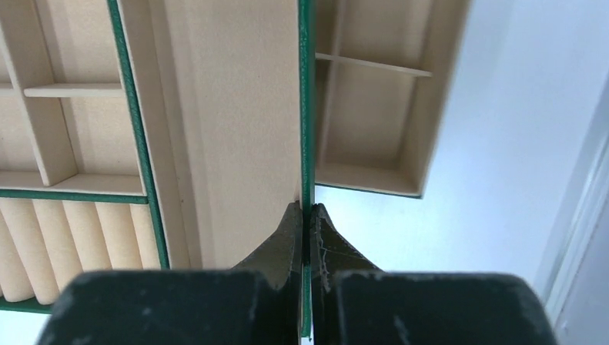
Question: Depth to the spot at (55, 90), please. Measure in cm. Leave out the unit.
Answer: 14.1

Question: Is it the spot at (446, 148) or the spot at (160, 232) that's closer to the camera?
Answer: spot at (160, 232)

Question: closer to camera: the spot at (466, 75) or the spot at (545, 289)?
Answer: spot at (466, 75)

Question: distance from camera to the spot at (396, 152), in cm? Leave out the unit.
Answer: 27.5

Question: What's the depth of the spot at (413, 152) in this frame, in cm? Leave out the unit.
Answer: 25.6

